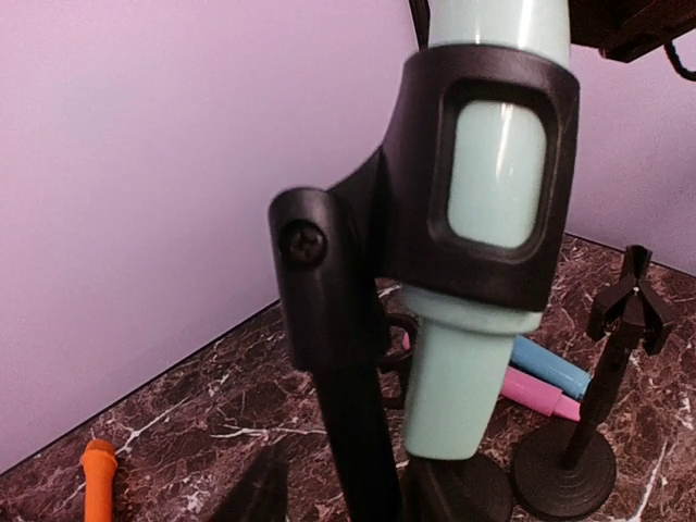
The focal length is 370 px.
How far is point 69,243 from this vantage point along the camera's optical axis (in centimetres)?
42.6

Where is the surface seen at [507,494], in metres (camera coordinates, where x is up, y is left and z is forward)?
(-0.207, -0.151, 0.267)

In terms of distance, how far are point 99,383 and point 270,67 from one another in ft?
1.892

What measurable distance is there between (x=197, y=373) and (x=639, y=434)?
1.920 ft

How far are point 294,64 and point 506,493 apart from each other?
0.643 metres

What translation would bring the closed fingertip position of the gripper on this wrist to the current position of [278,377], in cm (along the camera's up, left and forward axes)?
(-10.1, 8.4, 39.2)

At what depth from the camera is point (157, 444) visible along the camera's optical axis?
0.418 meters

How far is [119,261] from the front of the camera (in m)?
0.480

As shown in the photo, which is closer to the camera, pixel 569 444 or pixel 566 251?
pixel 569 444

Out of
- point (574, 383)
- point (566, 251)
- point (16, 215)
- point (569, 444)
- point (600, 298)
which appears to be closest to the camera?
point (600, 298)

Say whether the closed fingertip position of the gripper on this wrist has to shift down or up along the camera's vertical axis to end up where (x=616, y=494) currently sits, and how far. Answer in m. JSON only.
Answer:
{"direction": "down", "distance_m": 0.162}

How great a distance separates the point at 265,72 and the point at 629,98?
58.9 centimetres

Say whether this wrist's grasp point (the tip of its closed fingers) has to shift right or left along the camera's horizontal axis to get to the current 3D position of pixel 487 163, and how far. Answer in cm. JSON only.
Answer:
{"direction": "right", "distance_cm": 2.4}

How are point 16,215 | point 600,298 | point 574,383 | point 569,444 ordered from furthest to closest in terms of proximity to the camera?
point 16,215, point 574,383, point 569,444, point 600,298

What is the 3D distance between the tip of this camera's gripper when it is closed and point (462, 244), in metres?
0.067

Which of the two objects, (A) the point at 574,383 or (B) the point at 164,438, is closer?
(A) the point at 574,383

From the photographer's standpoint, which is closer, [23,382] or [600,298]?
[600,298]

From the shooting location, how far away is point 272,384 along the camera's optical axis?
1.560 feet

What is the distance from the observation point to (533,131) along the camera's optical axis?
0.060 meters

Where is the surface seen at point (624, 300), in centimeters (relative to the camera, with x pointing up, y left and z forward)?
(-2.1, -15.6, 16.2)

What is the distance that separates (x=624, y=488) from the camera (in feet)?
0.766

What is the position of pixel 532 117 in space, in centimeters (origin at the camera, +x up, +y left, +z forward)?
(2.7, -3.6, 6.0)

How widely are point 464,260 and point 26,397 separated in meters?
0.666

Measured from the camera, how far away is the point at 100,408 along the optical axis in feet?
1.659

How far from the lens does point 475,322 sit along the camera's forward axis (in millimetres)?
66

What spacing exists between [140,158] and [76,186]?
0.330ft

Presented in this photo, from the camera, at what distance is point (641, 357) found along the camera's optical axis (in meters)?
0.343
